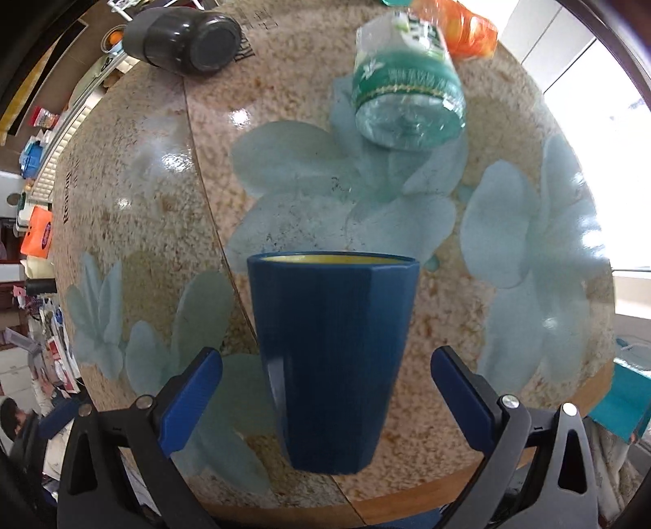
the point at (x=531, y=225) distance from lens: 14 cm.
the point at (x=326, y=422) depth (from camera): 9 cm.
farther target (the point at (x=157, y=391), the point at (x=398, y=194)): The point at (x=157, y=391).
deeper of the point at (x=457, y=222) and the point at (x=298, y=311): The point at (x=457, y=222).
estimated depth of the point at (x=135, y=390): 18 cm.
